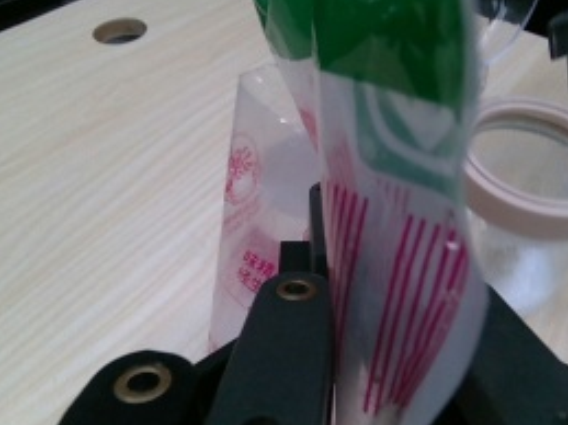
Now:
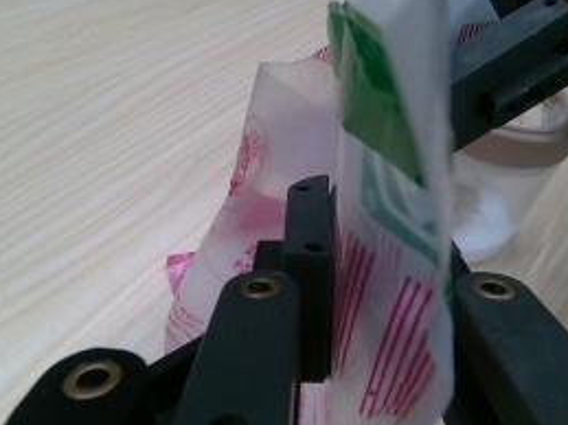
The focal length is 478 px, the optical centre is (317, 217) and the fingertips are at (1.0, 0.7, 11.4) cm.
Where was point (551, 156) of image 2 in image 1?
out of view
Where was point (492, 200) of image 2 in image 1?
[532, 257]
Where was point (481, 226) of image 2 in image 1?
[521, 279]
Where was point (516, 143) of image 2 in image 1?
[550, 218]
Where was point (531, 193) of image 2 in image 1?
out of view
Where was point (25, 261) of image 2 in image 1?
[73, 344]
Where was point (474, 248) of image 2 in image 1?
[516, 302]
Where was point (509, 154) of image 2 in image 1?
[544, 228]
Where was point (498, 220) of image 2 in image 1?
[539, 275]
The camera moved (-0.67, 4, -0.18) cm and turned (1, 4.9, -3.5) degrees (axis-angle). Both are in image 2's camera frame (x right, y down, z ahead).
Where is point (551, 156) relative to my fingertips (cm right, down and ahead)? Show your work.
In image 1: out of view, so can't triangulate
Depth by eye: about 20.6 cm
Right of the camera = (x - centre x) * depth / focal length = (551 - 317) * 20.6 / 478 = 10.1 cm
Down from the camera = (y - centre y) * depth / focal length = (156 - 217) * 20.6 / 478 = -2.6 cm
From the fingertips = (right, down, depth) - fingertips = (10.1, -2.6, 20.6) - (1.0, 0.7, 11.4) = (9.1, -3.3, 9.2) cm
Is that point where the fingertips would close? no
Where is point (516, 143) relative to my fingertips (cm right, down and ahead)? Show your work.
In image 1: (550, 218)
Lens distortion: small
Corrected for the turn = (550, 218) rotated by (-1, -4.9, 3.5) degrees = (501, 239)
Parallax in y = 239 - 143 = 96 px
Pixels from centre = 239 - 217 = 22 px
Depth = (focal length * move down - pixels from centre * move ahead) / parallax = (478 * 4 - 22 * (-0.18)) / 96 = (1912 - (-3.96)) / 96 = 1915.96 / 96 = 20.0 cm
Right of the camera = (x - centre x) * depth / focal length = (516 - 317) * 20.0 / 478 = 8.3 cm
Down from the camera = (y - centre y) * depth / focal length = (143 - 217) * 20.0 / 478 = -3.1 cm
From the fingertips = (right, down, depth) - fingertips = (8.3, -3.1, 20.0) - (1.0, 0.7, 11.4) = (7.3, -3.8, 8.6) cm
Is that point where the fingertips would close? no
